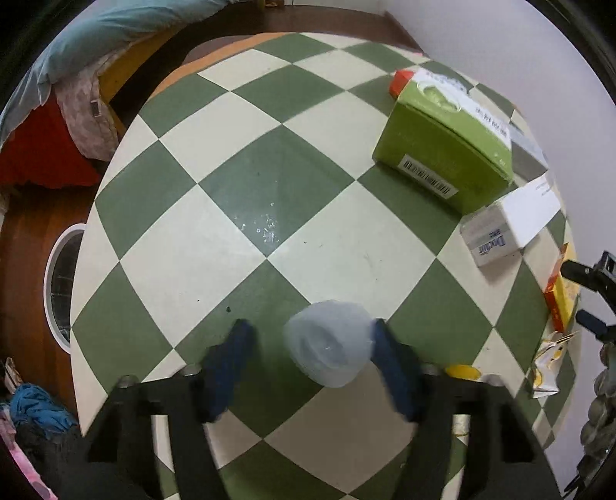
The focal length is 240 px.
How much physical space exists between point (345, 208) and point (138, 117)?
0.747 ft

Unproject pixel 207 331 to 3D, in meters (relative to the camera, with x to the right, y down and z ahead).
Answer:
(-0.059, 0.040, 0.121)

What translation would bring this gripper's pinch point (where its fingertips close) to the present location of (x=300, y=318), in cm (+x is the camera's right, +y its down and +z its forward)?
(-0.6, -0.4, -0.8)

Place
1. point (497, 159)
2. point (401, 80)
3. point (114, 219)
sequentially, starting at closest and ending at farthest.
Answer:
point (497, 159), point (114, 219), point (401, 80)

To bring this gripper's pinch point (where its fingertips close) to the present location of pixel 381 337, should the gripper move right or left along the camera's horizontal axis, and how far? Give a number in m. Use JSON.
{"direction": "right", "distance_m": 0.035}

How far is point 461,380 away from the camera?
6.9cm

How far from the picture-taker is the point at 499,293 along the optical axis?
139 millimetres

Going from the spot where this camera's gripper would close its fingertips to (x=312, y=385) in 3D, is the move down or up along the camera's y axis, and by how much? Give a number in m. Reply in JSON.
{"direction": "down", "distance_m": 0.034}

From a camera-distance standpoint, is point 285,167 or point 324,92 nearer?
point 285,167

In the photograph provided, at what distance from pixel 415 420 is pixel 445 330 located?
85mm

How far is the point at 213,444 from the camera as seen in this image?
0.339ft

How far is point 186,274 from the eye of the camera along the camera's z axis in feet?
0.421

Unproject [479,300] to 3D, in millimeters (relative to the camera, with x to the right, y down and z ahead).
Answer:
(120, 29, 137)

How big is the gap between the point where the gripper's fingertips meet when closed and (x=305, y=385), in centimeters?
3.6

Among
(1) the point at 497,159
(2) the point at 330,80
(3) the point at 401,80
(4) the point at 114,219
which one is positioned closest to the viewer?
(1) the point at 497,159

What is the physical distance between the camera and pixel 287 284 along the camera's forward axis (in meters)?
0.131

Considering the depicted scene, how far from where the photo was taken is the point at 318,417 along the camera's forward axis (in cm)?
11.4

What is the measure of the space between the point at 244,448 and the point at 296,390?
0.054 metres

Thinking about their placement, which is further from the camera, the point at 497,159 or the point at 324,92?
the point at 324,92

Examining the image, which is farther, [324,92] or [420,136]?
[324,92]

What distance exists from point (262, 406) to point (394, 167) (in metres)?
0.176

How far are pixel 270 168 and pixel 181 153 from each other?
0.246 ft

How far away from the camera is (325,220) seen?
14.2 centimetres

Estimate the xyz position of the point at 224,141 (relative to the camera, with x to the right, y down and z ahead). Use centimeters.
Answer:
(-6.6, -9.0, 15.3)

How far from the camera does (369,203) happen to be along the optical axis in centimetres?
14.8

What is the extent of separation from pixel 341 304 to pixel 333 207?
0.060 meters

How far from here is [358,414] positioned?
115 mm
